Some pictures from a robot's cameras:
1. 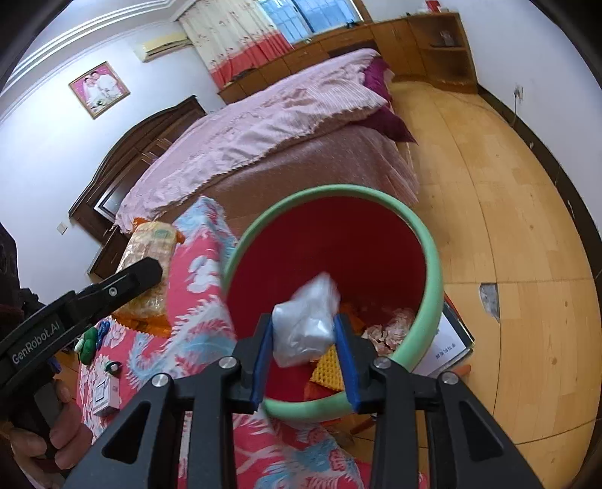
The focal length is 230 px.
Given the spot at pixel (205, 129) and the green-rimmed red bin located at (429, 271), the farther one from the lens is the spot at pixel (205, 129).
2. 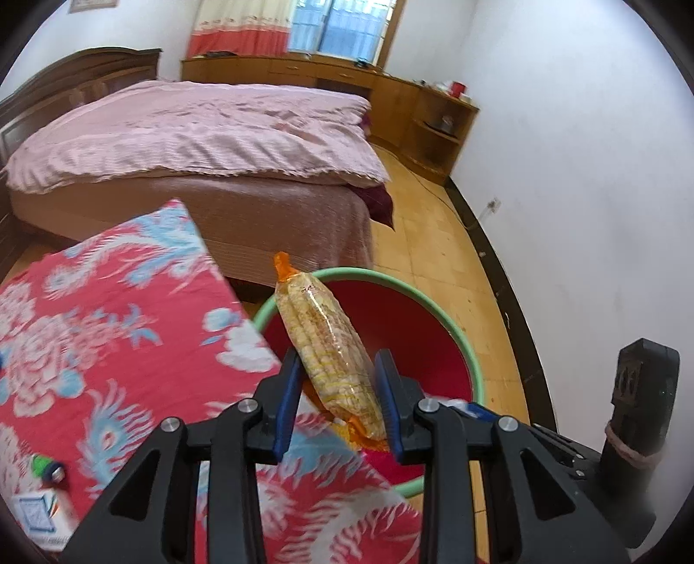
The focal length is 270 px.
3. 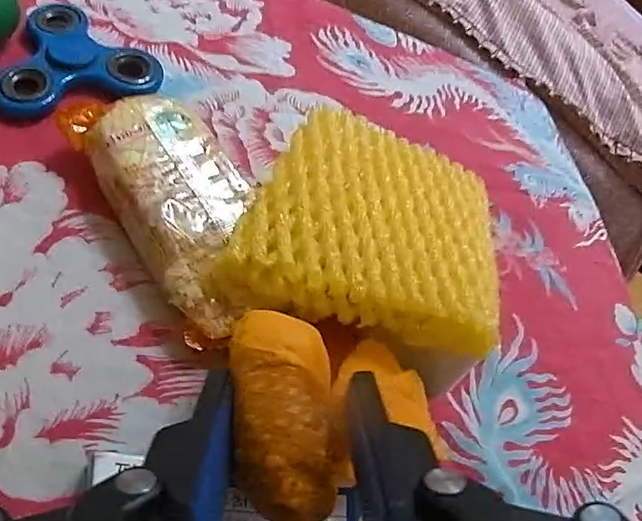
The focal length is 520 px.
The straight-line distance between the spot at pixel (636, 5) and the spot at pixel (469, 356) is 303.2 cm.
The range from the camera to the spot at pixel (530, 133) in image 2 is 103.4 cm.
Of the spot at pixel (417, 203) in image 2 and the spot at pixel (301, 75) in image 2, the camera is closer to the spot at pixel (417, 203) in image 2.
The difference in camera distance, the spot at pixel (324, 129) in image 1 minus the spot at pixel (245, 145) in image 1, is -16.5 cm.
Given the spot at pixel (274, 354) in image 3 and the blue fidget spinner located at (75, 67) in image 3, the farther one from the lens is the blue fidget spinner located at (75, 67) in image 3.
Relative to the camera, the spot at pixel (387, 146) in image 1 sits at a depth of 54.3 cm.
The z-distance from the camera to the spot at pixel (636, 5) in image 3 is 220.2 cm.
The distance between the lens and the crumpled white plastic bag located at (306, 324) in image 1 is 11.2 cm.
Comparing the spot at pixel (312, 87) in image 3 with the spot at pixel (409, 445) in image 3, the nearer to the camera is the spot at pixel (409, 445) in image 3.
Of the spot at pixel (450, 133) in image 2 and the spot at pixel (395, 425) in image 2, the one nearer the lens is the spot at pixel (395, 425) in image 2.
